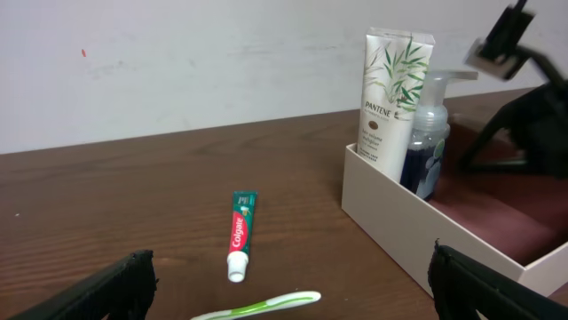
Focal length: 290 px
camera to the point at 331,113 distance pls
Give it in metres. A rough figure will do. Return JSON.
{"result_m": 0.65}
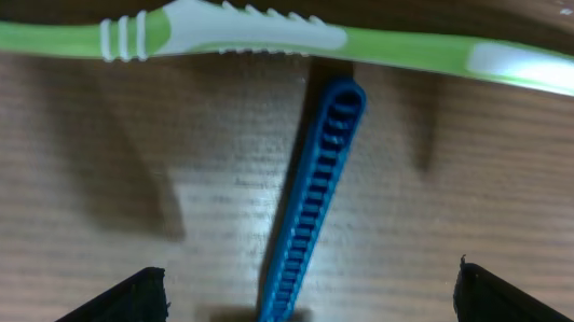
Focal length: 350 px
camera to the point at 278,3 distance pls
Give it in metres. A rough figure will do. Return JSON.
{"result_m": 0.08}
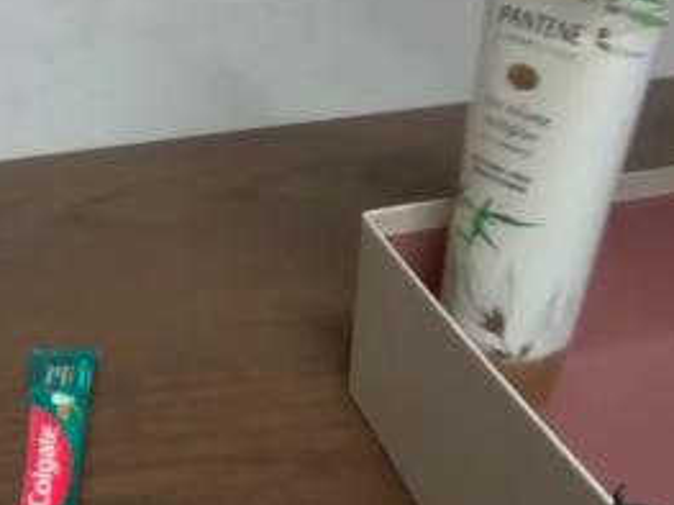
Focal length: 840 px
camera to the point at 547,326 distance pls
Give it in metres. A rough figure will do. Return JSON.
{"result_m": 0.32}
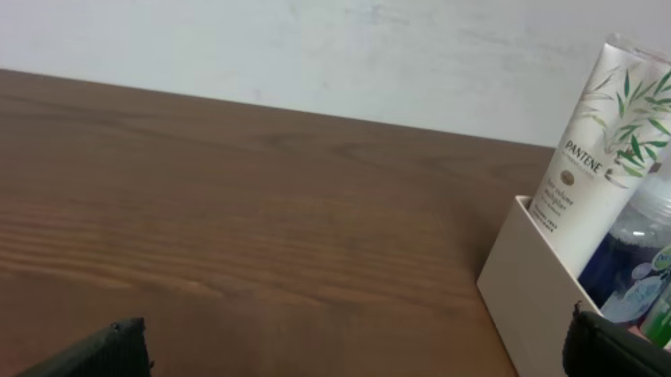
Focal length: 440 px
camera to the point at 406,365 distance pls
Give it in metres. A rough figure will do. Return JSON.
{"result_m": 0.29}
